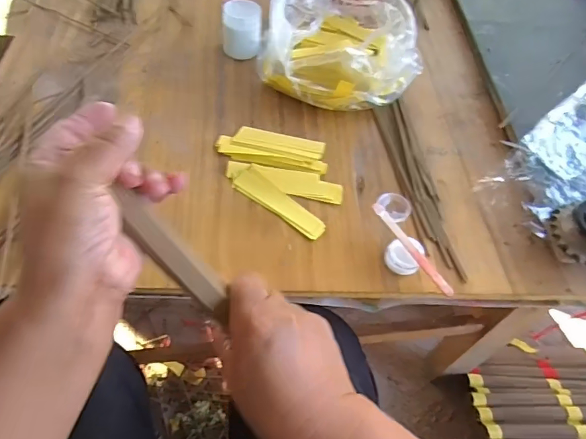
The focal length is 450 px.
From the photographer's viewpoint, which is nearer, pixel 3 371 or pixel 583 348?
pixel 3 371

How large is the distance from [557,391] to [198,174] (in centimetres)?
71.7

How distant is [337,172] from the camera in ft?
1.822

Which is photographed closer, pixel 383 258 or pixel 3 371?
pixel 3 371

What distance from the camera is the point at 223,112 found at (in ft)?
1.979

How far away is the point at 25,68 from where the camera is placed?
59.2cm

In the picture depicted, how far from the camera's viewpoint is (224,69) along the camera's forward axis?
0.655 metres

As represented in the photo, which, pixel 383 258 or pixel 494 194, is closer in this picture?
pixel 383 258

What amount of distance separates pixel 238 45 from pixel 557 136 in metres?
0.435

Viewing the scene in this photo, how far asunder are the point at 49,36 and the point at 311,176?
1.517 ft

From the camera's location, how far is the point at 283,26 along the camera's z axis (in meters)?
0.609

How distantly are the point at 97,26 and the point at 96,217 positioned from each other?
58.2 centimetres

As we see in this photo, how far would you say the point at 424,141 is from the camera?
1.966 ft

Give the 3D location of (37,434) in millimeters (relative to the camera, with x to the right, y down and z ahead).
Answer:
(-132, 111, 225)

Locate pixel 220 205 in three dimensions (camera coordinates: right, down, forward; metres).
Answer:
(-0.085, -0.016, 0.513)

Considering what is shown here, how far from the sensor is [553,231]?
50.7cm

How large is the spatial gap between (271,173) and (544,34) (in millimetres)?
532

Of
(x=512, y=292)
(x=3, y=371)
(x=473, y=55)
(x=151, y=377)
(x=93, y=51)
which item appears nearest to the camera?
(x=3, y=371)

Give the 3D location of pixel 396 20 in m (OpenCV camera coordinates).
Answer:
(0.143, -0.279, 0.625)

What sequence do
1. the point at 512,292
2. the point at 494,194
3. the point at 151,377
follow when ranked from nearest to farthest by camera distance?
the point at 512,292, the point at 494,194, the point at 151,377

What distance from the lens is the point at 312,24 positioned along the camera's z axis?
667 mm

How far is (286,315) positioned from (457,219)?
336 mm

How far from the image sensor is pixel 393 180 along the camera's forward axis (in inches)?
21.84
